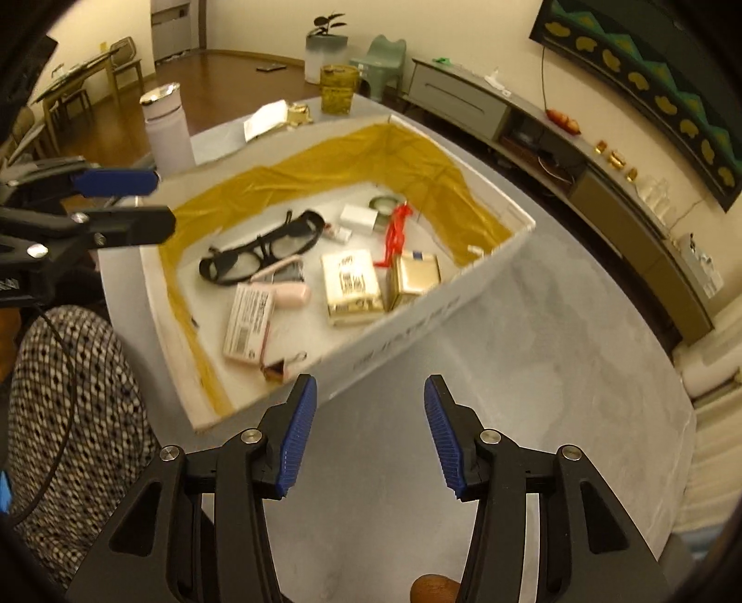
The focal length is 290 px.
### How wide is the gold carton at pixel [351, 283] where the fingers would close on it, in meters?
~0.051 meters

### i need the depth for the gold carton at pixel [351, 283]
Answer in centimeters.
~27.7 centimeters

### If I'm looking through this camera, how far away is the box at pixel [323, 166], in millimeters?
~314 millimeters

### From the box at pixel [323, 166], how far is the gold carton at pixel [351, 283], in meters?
~0.157 meters

